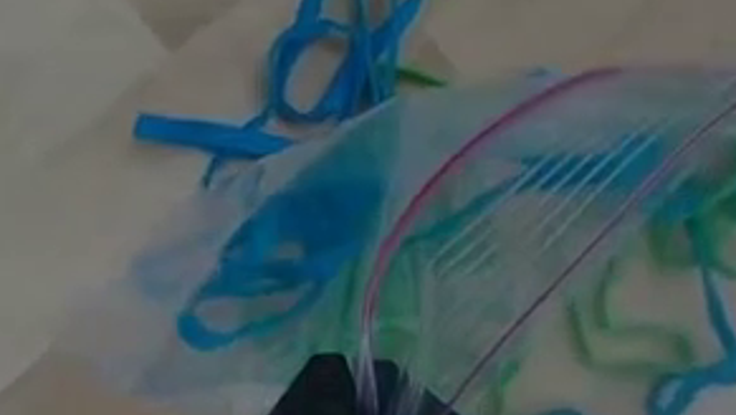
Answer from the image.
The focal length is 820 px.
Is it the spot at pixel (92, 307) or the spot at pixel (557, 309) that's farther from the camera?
the spot at pixel (557, 309)

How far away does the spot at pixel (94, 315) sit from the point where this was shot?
approx. 9.1 inches

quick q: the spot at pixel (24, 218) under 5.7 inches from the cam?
no

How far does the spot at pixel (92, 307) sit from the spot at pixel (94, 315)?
approx. 0.1 inches

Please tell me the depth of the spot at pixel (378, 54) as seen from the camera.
approx. 10.3 inches

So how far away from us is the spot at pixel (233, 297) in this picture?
approx. 9.6 inches

